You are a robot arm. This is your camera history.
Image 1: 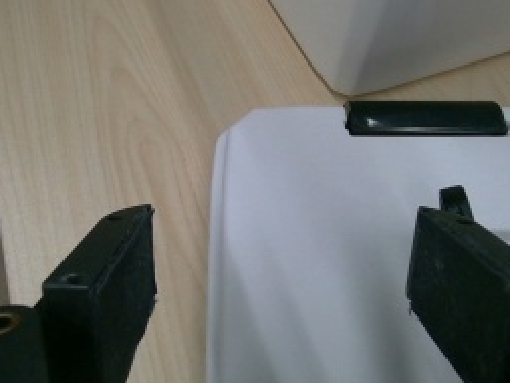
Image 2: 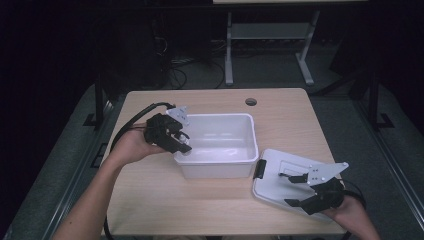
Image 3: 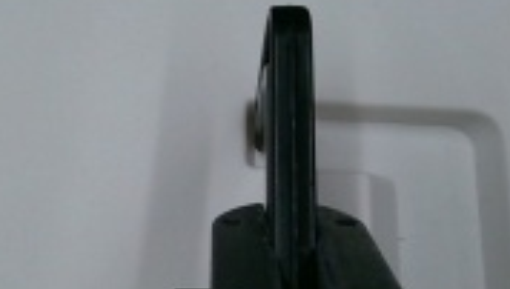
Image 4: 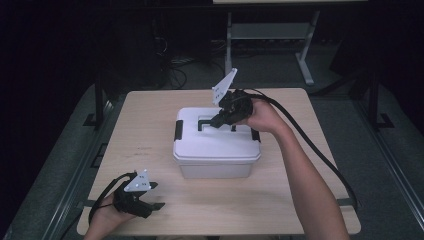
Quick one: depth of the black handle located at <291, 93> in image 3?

about 9.6 cm

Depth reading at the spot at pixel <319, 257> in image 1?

about 15.5 cm

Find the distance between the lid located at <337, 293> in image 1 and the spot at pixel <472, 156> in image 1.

about 8.3 cm

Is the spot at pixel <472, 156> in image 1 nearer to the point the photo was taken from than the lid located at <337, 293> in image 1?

no

